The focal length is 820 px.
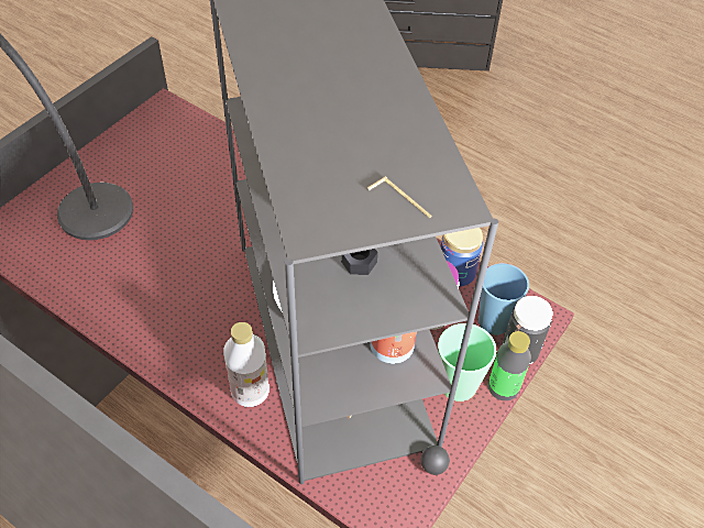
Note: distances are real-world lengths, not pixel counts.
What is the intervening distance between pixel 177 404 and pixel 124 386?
0.95 metres

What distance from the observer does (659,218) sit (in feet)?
8.46

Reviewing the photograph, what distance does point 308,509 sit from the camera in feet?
6.46

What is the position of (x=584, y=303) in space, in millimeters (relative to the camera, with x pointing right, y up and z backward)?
(673, -113, -2369)

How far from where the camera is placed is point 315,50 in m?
0.99

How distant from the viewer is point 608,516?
1977 millimetres

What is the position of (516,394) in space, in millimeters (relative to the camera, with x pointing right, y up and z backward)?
(258, -205, -1286)

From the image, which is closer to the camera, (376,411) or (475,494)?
(376,411)

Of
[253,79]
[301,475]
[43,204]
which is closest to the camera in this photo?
[253,79]

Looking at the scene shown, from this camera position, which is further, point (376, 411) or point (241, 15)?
point (376, 411)

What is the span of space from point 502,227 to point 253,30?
164.4 centimetres

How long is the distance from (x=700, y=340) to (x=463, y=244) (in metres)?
1.26

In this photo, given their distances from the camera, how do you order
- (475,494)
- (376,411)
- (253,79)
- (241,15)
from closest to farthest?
(253,79) → (241,15) → (376,411) → (475,494)

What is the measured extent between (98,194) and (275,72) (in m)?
0.68

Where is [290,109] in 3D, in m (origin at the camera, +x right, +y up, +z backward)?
(-0.069, 0.175, -0.927)

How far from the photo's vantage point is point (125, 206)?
1.50 m

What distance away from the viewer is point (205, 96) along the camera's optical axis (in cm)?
288.4

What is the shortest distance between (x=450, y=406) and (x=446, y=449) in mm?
138

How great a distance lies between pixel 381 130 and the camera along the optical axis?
35.79 inches

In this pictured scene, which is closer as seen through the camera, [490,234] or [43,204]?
[490,234]

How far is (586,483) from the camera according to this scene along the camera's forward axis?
2.03m

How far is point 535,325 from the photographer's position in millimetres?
1238

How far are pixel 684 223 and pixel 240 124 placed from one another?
185.3 cm
